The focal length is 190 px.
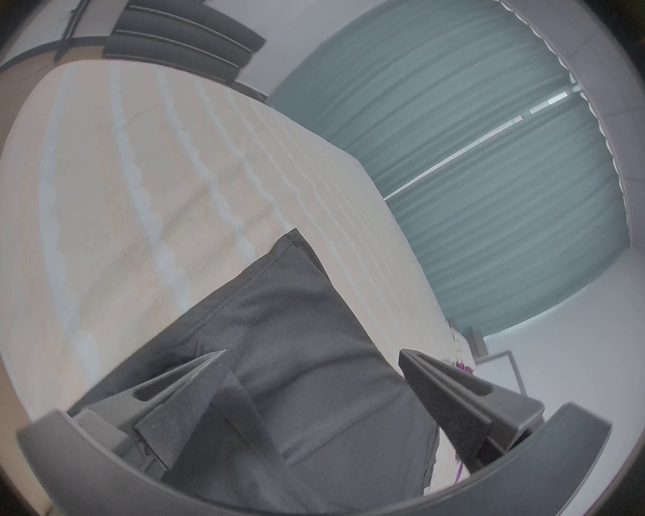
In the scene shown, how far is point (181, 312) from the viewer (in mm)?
107

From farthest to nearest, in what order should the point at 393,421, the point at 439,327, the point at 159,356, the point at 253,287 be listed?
1. the point at 439,327
2. the point at 393,421
3. the point at 253,287
4. the point at 159,356

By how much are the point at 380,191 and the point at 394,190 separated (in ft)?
0.378

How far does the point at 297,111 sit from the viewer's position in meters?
1.554

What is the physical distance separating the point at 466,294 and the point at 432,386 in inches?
76.12

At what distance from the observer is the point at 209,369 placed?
0.068 metres

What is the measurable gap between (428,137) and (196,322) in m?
1.738

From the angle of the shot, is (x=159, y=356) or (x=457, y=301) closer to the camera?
(x=159, y=356)

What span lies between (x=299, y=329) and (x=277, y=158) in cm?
30.0

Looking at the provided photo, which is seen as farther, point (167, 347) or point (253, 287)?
point (253, 287)

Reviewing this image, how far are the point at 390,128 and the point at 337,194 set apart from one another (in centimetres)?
131.2

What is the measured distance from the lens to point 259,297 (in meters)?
0.159

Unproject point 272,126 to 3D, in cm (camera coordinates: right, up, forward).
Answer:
(-11.4, 30.8, 37.1)

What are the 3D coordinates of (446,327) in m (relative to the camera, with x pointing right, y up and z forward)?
(0.834, -0.461, 1.061)

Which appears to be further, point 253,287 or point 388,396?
point 388,396

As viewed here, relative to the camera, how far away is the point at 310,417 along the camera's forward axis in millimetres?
138

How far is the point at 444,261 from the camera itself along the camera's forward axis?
1.454m

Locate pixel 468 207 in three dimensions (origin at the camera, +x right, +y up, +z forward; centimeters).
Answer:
(117.7, 41.5, 124.6)

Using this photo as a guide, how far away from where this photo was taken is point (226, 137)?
230mm

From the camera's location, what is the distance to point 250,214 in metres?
0.201

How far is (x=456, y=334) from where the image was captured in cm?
121.1

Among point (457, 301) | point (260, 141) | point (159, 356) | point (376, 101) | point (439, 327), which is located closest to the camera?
point (159, 356)

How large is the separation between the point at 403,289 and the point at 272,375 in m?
0.518
